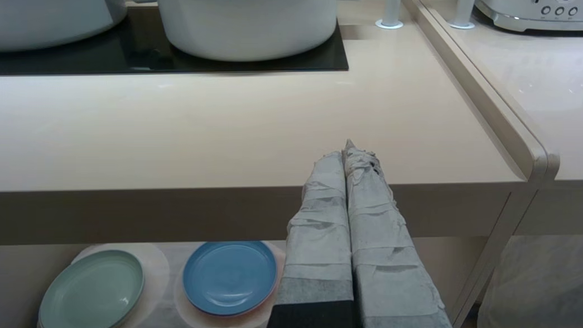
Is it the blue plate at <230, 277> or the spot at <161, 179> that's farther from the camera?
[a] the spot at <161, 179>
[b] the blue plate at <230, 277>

[b] the blue plate at <230, 277>

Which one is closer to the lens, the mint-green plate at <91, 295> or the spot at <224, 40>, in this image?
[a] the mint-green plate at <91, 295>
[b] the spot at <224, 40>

[b] the spot at <224, 40>

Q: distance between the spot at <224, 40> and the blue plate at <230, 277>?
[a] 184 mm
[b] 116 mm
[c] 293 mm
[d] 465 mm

[d] 465 mm

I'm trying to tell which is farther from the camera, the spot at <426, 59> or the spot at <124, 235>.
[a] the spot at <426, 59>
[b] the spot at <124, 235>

[a] the spot at <426, 59>

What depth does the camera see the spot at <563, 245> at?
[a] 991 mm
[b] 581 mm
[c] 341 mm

[b] 581 mm

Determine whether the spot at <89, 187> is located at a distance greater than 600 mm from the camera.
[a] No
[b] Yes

[a] No

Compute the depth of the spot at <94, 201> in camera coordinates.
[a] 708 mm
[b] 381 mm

[b] 381 mm

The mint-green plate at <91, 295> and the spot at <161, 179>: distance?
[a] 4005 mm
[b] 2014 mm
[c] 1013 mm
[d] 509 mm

[d] 509 mm

